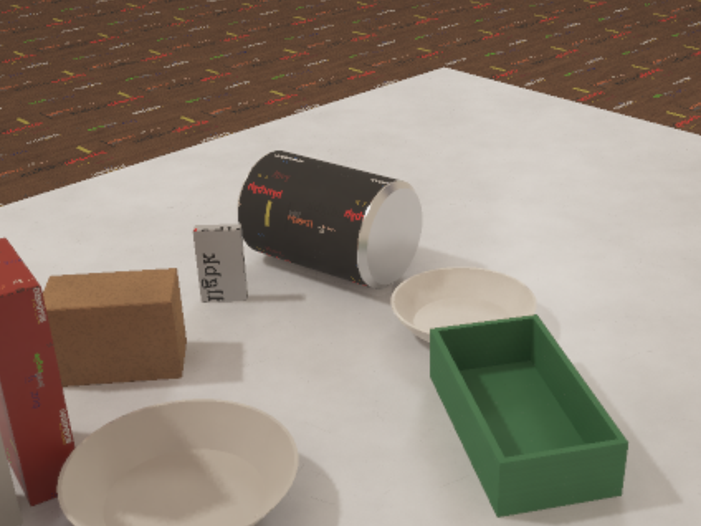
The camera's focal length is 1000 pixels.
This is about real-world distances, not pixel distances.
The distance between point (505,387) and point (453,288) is 11.3cm.
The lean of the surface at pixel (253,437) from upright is 40 deg.
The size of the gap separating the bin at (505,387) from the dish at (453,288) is 0.5cm.
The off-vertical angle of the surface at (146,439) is 40 deg.
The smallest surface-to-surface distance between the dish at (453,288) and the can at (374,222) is 1.9cm.
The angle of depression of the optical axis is 27 deg.
